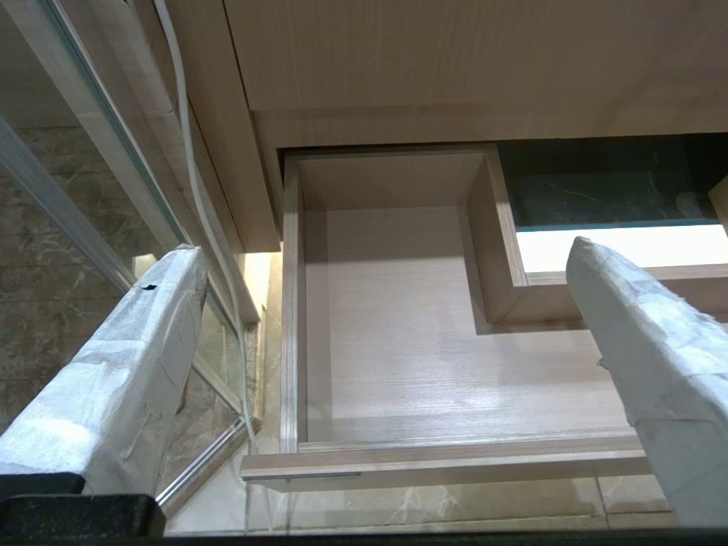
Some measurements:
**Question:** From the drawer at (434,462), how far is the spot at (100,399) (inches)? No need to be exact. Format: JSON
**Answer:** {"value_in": 14}

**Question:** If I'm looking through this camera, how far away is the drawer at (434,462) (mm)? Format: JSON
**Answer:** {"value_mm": 402}

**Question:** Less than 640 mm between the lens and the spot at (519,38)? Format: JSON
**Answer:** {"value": true}

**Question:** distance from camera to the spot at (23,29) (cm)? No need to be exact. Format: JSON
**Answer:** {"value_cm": 31}

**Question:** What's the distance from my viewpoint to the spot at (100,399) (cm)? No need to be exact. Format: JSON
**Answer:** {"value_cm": 9}

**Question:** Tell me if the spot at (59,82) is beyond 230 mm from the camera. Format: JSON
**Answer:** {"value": true}

